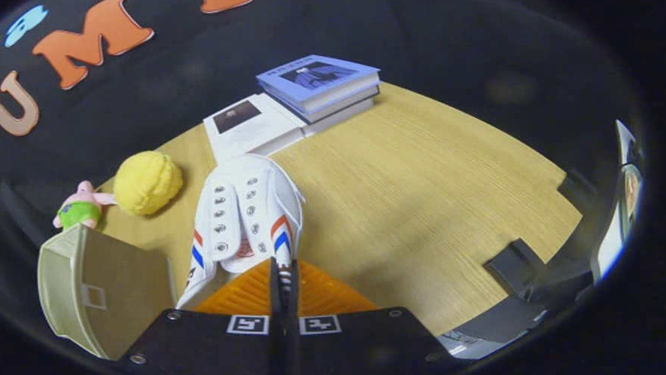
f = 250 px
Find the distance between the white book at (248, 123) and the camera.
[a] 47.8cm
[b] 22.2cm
[a] 47.8cm
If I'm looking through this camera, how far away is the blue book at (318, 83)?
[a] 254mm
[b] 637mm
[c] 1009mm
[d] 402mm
[d] 402mm
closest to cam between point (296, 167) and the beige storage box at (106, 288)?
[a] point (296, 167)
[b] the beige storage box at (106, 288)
[b] the beige storage box at (106, 288)
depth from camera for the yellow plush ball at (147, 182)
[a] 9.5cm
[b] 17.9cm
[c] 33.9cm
[c] 33.9cm
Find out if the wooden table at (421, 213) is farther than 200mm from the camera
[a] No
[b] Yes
[b] Yes
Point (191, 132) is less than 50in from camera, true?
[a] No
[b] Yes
[b] Yes
